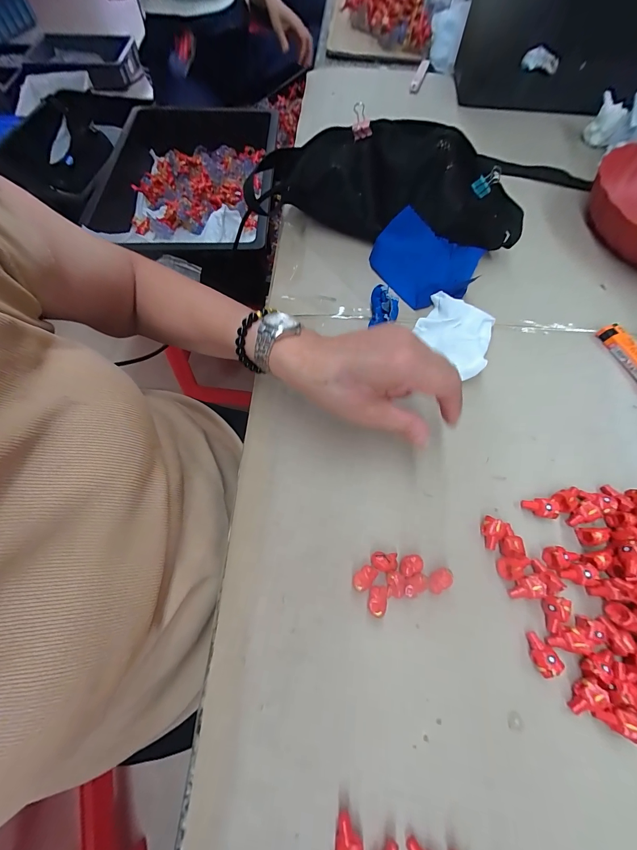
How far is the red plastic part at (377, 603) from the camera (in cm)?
24.3
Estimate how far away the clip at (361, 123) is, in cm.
34.1
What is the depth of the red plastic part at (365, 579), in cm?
25.0
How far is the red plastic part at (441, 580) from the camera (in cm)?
25.1
